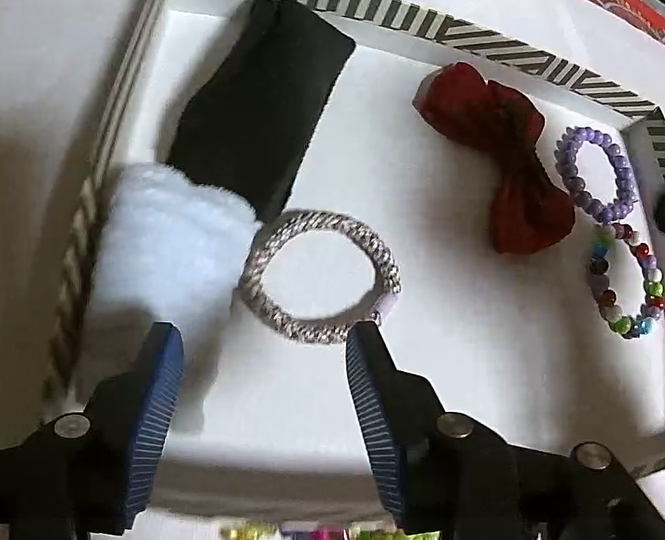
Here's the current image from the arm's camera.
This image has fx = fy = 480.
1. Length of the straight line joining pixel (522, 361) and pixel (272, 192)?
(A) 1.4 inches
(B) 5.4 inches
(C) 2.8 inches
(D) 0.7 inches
B
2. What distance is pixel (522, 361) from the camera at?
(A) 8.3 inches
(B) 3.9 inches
A
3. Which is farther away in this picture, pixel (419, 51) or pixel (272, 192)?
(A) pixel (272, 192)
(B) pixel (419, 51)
B
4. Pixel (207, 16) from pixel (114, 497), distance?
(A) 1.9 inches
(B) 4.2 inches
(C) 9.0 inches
C
